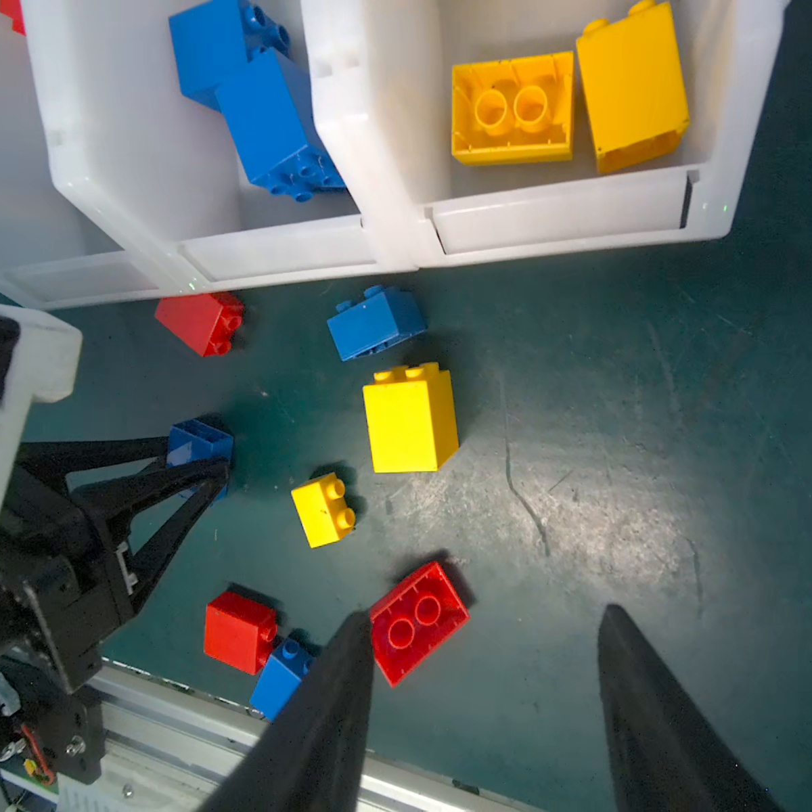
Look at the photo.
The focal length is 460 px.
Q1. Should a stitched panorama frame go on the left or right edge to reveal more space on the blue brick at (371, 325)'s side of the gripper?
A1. Left

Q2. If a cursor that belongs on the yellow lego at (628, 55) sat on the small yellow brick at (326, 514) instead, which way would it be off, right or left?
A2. Left

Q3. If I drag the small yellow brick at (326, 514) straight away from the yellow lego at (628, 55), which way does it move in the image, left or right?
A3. Left

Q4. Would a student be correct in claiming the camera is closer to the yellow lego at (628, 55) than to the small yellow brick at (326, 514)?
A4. Yes

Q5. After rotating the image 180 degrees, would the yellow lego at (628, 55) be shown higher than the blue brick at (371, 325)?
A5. No

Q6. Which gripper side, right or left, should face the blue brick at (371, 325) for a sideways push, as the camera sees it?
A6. Left

